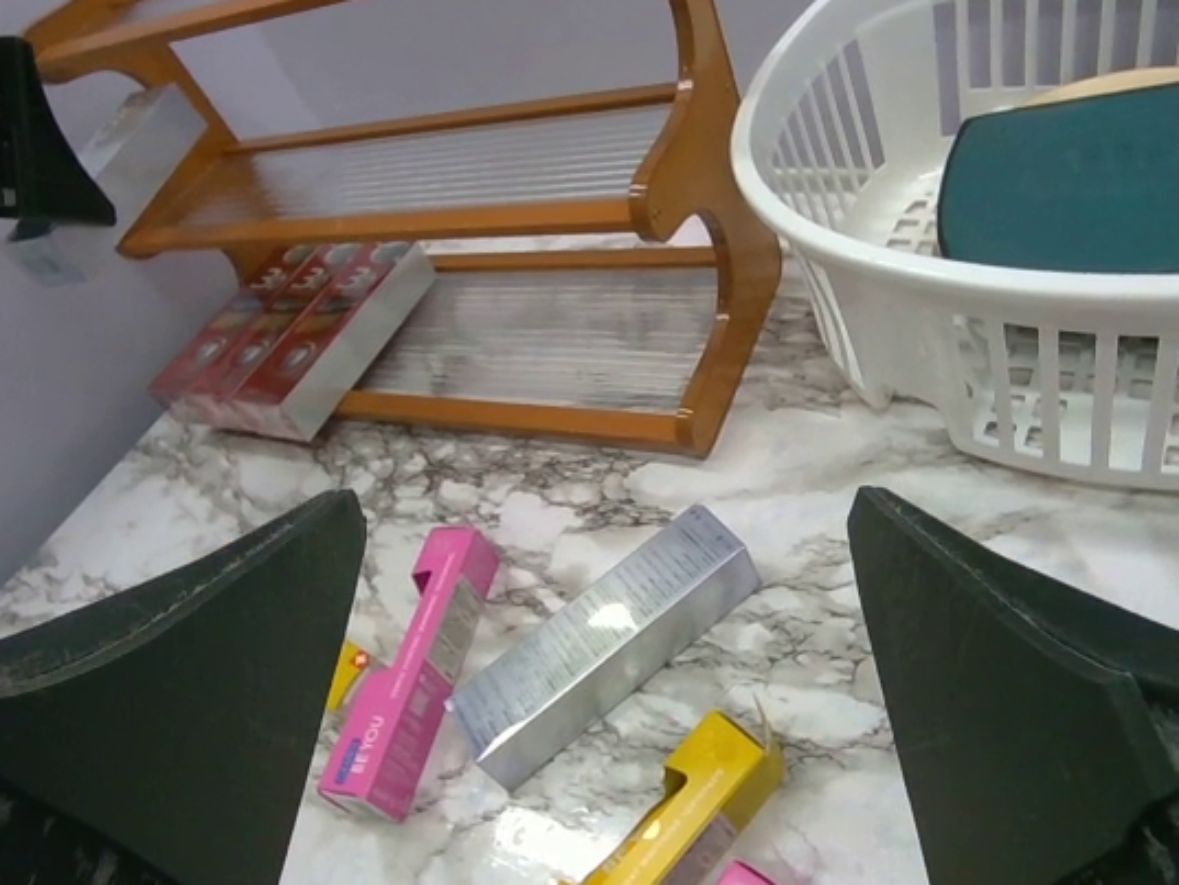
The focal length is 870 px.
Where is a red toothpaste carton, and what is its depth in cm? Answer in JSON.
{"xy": [326, 350], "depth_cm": 65.3}
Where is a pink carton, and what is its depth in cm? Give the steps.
Position in the image: (378, 756)
Edges: (359, 811), (463, 527)
Span in the image = √((463 - 359)² + (811 - 527)²) = 302 px
Physical span ≈ 16.1 cm
Distance = focal length × physical span / span in the image = 870 × 16.1 / 302 = 46.4 cm
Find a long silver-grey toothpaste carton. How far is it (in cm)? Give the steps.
Position in the image: (686, 578)
Edges: (472, 750), (734, 536)
Span in the image = √((734 - 472)² + (750 - 536)²) = 338 px
Physical span ≈ 16.5 cm
Distance = focal length × physical span / span in the image = 870 × 16.5 / 338 = 42.5 cm
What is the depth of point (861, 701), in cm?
40.5
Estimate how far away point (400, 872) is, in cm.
42.2
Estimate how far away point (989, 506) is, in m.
0.45
